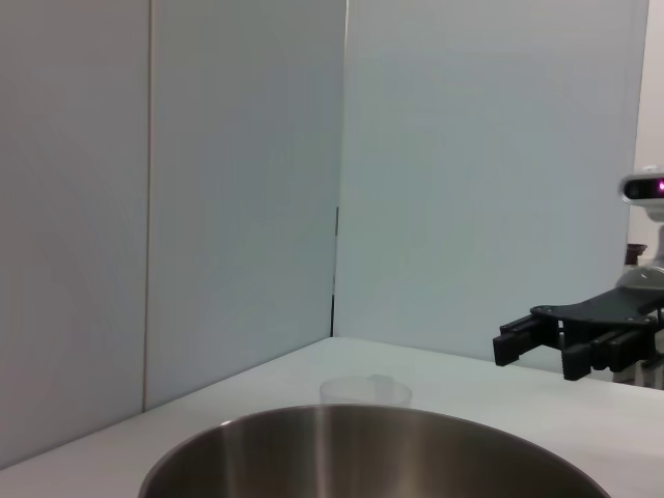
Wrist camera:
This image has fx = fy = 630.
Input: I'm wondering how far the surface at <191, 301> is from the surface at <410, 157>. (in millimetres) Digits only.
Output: 383
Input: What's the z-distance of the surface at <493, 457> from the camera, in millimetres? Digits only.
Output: 365
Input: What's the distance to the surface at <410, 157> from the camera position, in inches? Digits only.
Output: 34.5
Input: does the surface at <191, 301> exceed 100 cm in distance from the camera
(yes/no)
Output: no
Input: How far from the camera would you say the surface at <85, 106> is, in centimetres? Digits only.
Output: 52.3
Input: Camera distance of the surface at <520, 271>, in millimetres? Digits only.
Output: 823
